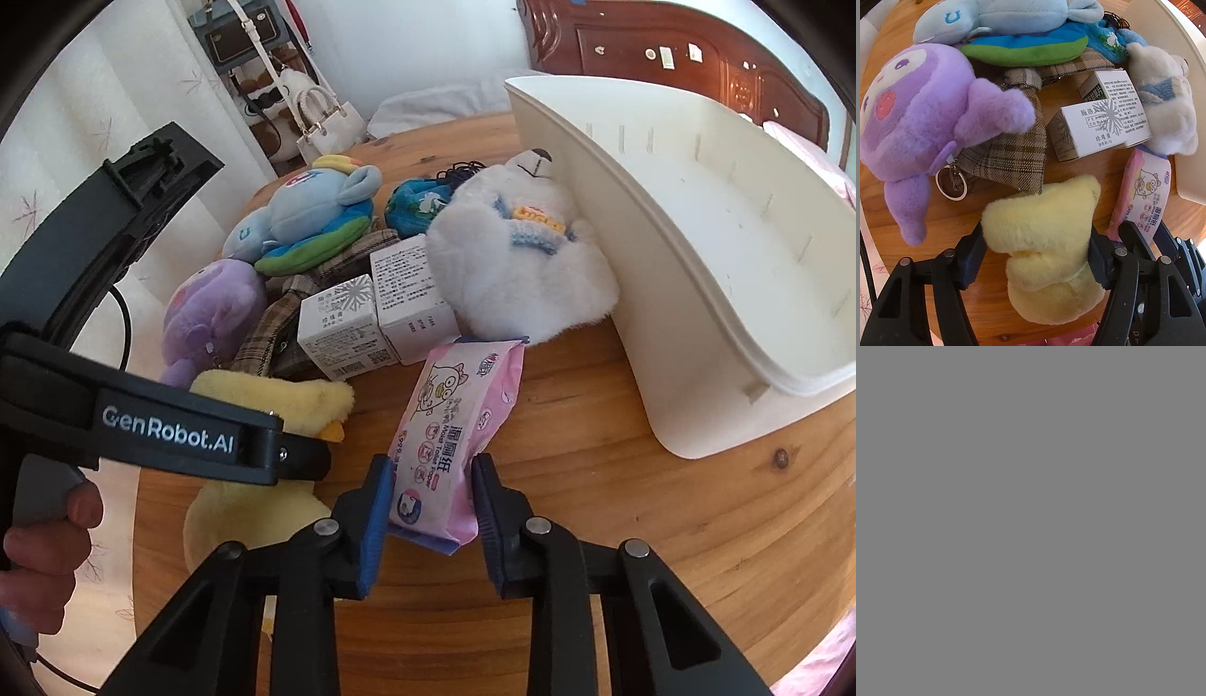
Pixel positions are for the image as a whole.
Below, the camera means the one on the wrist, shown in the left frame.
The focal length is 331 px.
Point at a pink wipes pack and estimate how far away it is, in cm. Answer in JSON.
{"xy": [455, 428], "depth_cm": 11.0}
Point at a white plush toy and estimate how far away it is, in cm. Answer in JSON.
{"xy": [534, 222], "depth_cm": 12.1}
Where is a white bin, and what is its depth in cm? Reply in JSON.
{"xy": [690, 257], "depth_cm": 6.2}
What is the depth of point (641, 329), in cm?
11.1
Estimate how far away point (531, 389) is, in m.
0.15
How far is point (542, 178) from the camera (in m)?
0.14
